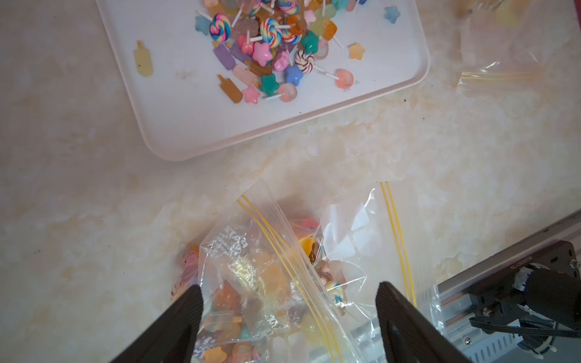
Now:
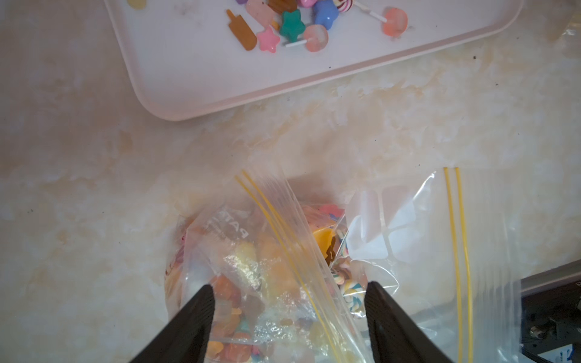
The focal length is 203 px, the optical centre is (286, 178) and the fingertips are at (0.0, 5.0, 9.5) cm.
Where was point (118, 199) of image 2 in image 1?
[124, 232]
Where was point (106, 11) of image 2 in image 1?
[119, 78]
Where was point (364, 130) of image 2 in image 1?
[331, 158]
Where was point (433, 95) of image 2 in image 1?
[379, 128]
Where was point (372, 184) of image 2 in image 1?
[342, 200]
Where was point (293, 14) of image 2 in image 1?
[269, 77]
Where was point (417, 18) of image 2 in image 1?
[361, 76]
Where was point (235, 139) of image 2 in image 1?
[228, 172]
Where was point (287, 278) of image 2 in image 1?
[280, 275]
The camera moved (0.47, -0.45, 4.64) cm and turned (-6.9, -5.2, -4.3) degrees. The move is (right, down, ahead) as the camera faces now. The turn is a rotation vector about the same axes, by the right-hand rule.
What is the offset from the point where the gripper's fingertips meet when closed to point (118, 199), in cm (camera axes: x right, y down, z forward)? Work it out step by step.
Same point in image 1: (124, 232)
Lens distortion: small
Corrected for the turn = (124, 232) rotated by (6.9, 5.2, 4.3) degrees = (153, 193)
Parallax in x = 153 - 118 = 35 px
Pixels from centre = 153 - 286 = -133 px
Depth = (focal length * move right - pixels from centre * move ahead) / parallax = (203 * 0.47 - (-133) * 4.64) / 35 = (95.41 - (-617.12)) / 35 = 712.53 / 35 = 20.4 cm
Right of the camera = (x - centre x) * depth / focal length = (118 - 286) * 20.4 / 203 = -16.9 cm
Down from the camera = (y - centre y) * depth / focal length = (199 - 178) * 20.4 / 203 = 2.1 cm
Offset = (right, down, depth) - fingertips = (-16.9, 2.1, 20.4) - (0.0, 5.0, 9.5) = (-16.9, -2.9, 10.9) cm
Would the fingertips close on that exact spot? no
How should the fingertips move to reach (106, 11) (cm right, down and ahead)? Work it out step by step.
Same point in image 1: (119, 78)
Lens distortion: small
Corrected for the turn = (119, 78) rotated by (6.9, 5.2, 4.3) degrees = (146, 42)
Parallax in x = 146 - 106 = 40 px
Pixels from centre = 146 - 286 = -140 px
Depth = (focal length * move right - pixels from centre * move ahead) / parallax = (203 * 0.47 - (-140) * 4.64) / 40 = (95.41 - (-649.6)) / 40 = 745.01 / 40 = 18.6 cm
Right of the camera ≈ -16.5 cm
Down from the camera ≈ -14.3 cm
Offset = (right, down, depth) - fingertips = (-16.5, -14.3, 18.6) - (0.0, 5.0, 9.5) = (-16.5, -19.3, 9.1) cm
Would the fingertips close on that exact spot? no
